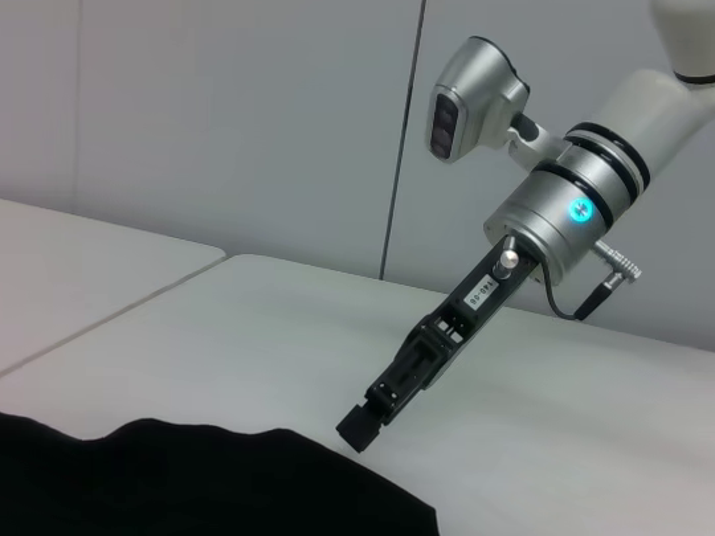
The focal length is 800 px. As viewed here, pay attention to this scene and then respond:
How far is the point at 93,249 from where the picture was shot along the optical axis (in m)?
0.822

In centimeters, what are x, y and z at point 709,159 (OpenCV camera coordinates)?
(33.2, -10.3, 78.3)

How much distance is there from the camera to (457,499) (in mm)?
464

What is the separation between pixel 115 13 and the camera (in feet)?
2.899

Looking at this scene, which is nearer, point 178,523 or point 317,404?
point 178,523

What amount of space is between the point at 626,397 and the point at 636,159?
0.794ft

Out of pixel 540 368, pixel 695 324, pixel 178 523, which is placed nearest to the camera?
pixel 178 523

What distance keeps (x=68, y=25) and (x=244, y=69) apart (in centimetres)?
21.2

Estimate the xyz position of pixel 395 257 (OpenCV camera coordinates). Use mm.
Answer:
(41, -12, 884)

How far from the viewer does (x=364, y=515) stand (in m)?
0.414

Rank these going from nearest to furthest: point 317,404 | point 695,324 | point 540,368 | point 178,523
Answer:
point 178,523 < point 317,404 < point 540,368 < point 695,324

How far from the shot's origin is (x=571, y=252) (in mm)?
459

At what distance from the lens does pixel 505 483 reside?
0.488 meters

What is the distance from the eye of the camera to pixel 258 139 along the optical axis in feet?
2.902

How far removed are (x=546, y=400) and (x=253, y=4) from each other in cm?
51.0

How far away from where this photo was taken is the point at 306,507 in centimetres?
41.4

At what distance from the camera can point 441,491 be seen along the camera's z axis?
0.470 meters

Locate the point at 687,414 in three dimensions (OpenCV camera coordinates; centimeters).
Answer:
(24.9, 11.1, 62.5)

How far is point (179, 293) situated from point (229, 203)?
20.5cm

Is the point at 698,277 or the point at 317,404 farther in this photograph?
the point at 698,277

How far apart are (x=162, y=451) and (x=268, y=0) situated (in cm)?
55.4

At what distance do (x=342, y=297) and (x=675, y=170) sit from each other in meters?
0.342

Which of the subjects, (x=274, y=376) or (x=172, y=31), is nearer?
(x=274, y=376)
